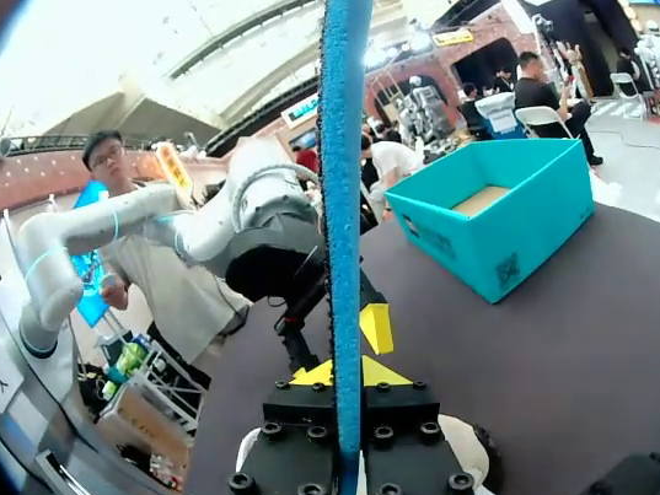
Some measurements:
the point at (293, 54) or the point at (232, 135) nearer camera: The point at (293, 54)
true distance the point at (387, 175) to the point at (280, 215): 200 cm
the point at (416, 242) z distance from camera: 57 cm
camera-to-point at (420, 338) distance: 35 cm
